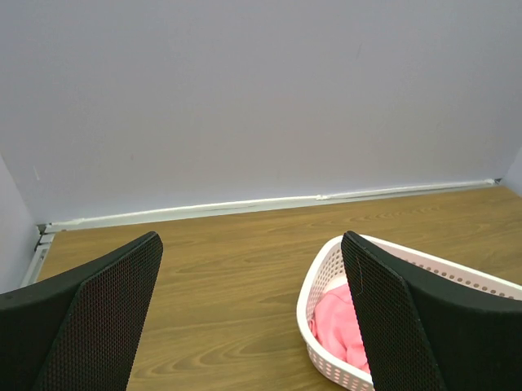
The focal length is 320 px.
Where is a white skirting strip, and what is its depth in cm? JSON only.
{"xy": [254, 205], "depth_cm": 73.9}
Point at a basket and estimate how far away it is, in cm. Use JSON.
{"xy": [325, 276], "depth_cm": 51.3}
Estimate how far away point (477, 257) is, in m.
0.636
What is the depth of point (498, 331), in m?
0.051
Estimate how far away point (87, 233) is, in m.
0.623
